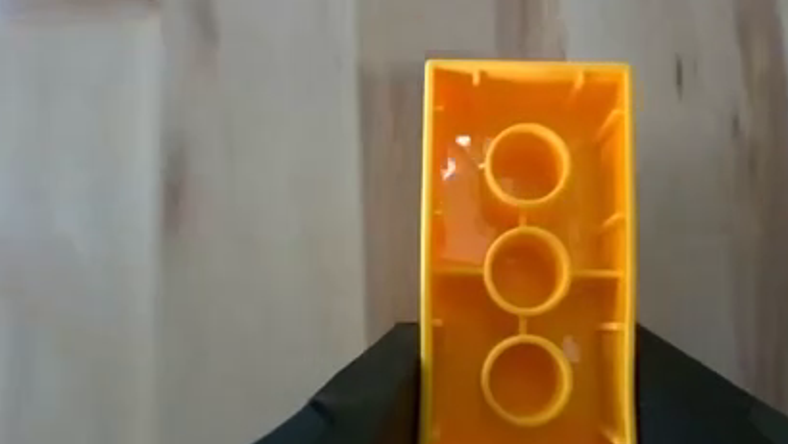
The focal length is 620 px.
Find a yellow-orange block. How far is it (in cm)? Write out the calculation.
Pixel: (525, 433)
Opposite edges: (422, 278), (634, 281)
Size in pixels = √((634 − 422)² + (281 − 278)²) = 212 px
True size ≈ 3.0 cm
Depth = focal length × true size / size in pixels = 620 × 3.0 / 212 = 8.8 cm
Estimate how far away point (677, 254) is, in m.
0.12
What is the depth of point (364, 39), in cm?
13.3
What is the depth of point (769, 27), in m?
0.13
